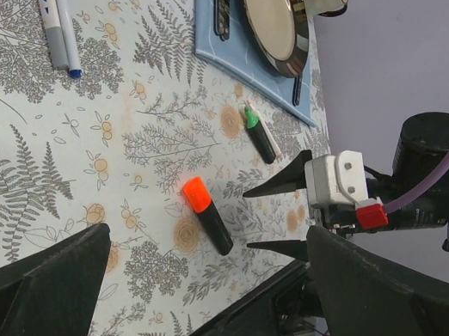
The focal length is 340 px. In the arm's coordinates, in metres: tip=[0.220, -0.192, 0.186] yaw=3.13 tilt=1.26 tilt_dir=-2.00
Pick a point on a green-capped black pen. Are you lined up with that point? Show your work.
Green-capped black pen: at (258, 133)
Where the gripper would land if it went straight down: (32, 239)
Error right in the picture ≈ 0.291 m
Error up in the picture ≈ 0.163 m
Picture right, in the arm's axes = (cos(yaw), sin(yaw)) = (cos(3.13), sin(3.13)) = (-1.000, 0.012)
Picture up, in the arm's axes = (-sin(yaw), cos(yaw)) = (-0.012, -1.000)
Move = error right * picture right + error up * picture up = 0.291 * (-1.000, 0.012) + 0.163 * (-0.012, -1.000) = (-0.293, -0.160) m
Goal = tip + move = (0.220, -0.192) + (-0.293, -0.160) = (-0.073, -0.352) m
Distance to move = sqrt((-0.293)^2 + (-0.160)^2) = 0.334 m
Lined up (within 0.02 m)? 0.334 >= 0.02, so no
